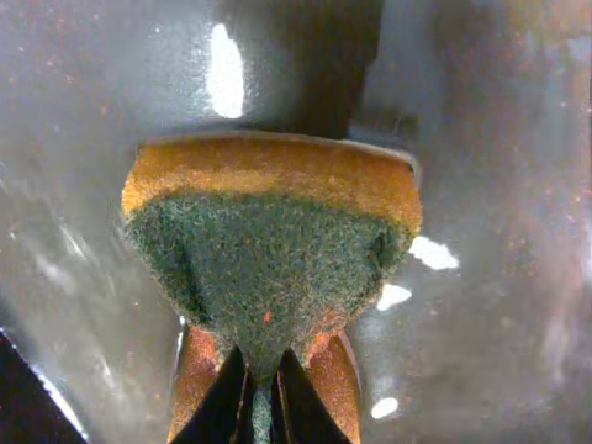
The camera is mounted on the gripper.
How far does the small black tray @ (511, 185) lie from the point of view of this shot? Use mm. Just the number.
93

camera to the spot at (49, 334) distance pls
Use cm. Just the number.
11.5

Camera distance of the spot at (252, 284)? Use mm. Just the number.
93

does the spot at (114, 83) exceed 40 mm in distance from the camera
yep

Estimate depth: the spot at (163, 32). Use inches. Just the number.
3.1

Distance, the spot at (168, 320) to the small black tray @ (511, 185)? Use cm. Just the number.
9.4

